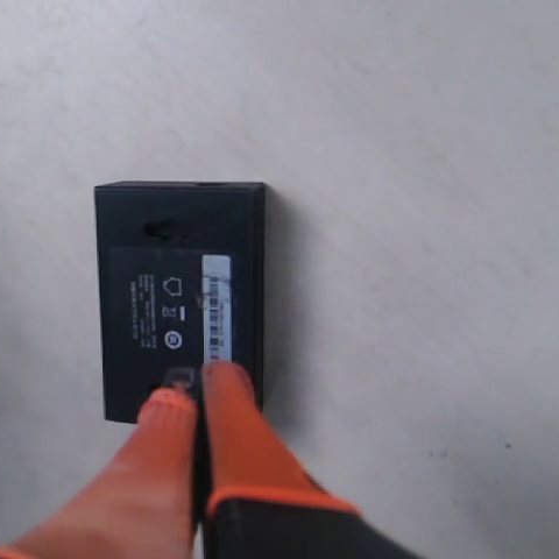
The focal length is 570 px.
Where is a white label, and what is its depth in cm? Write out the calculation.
Pixel: (216, 267)
Opposite edges: (216, 255), (216, 359)
Size in the image = 359 − 255 = 104 px
True size ≈ 3.3 cm
Depth = focal length × true size / size in the image = 570 × 3.3 / 104 = 18.1 cm
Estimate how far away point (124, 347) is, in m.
0.187
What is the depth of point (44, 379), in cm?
22.7
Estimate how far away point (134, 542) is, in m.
0.060
